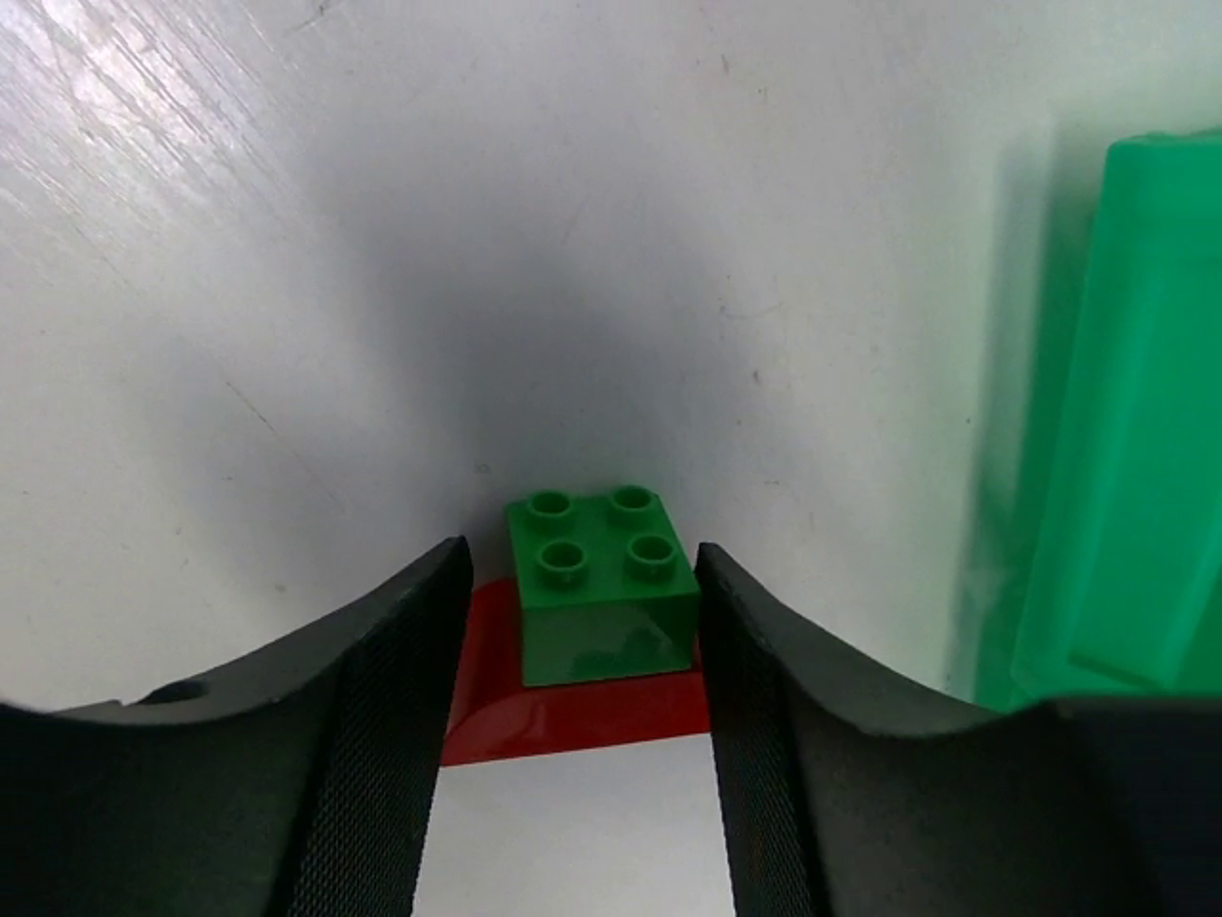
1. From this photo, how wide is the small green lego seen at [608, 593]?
Around 3.0 cm.
